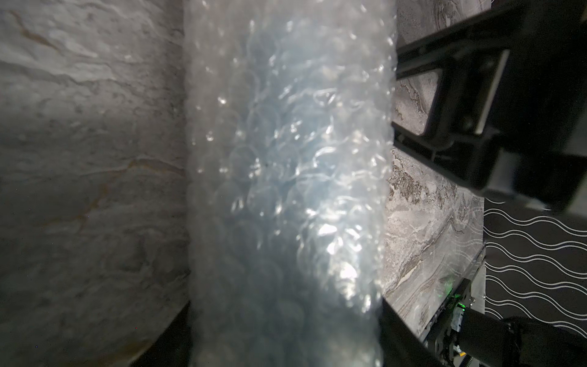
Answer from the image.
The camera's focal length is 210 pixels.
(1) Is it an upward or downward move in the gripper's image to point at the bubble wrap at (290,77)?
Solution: up
